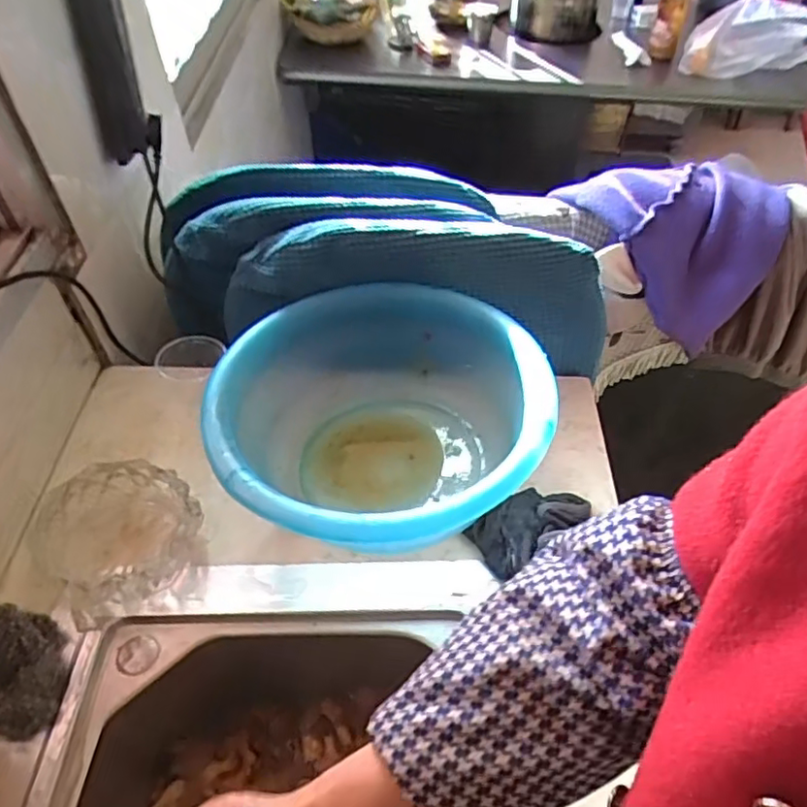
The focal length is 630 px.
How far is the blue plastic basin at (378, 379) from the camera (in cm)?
60.9
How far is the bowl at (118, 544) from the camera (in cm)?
57.8
